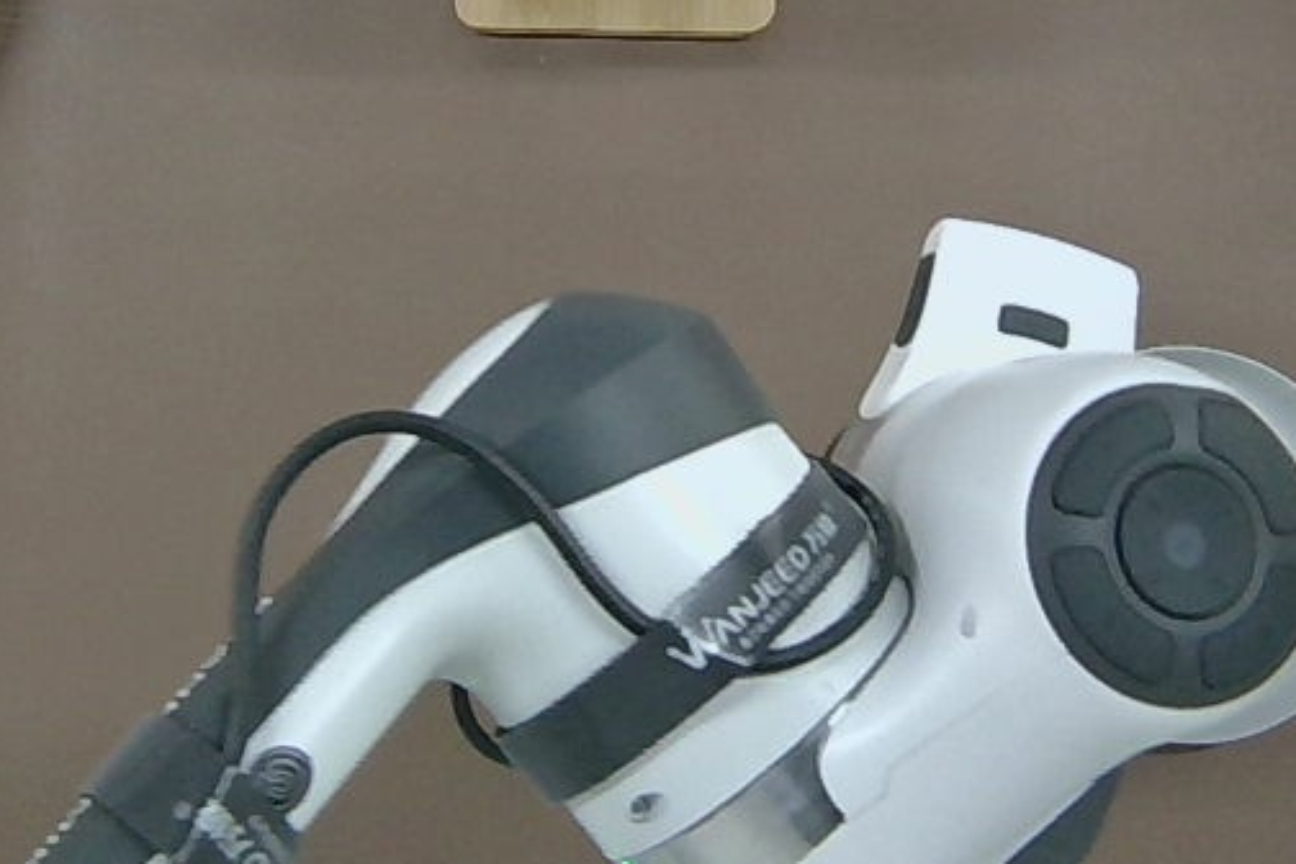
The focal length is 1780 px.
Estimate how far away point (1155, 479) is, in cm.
37.3
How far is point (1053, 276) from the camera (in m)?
0.53
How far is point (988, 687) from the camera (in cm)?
37.1
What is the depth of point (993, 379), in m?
0.43
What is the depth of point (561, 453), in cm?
38.8
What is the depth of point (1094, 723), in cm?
36.7
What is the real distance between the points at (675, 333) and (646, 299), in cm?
1.9
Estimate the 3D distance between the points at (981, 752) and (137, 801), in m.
0.17
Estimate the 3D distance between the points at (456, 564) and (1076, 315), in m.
0.22
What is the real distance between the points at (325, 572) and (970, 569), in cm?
13.8
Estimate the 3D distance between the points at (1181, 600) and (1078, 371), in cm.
5.5
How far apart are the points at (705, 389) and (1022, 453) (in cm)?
7.4
